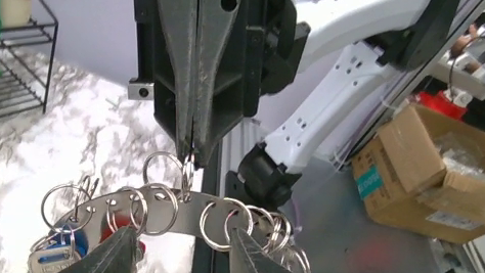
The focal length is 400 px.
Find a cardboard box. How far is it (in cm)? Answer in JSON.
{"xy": [414, 189], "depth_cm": 74.9}
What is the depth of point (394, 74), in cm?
50.3
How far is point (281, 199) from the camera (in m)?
0.618
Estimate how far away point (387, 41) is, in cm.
47.4
